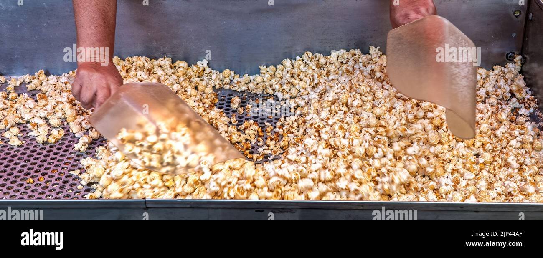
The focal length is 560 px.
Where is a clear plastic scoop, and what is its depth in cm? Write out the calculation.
Location: (159, 130)
Opposite edges: (100, 106), (242, 157)
Span in pixels = sqrt((242 - 100)^2 + (157 - 106)^2) = 151 px
Actual span: about 28.0 cm
Depth = focal length * actual span / span in pixels = 560 * 28.0 / 151 = 103.8 cm
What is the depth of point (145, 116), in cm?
103.5
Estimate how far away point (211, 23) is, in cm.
138.1
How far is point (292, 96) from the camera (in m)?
1.33
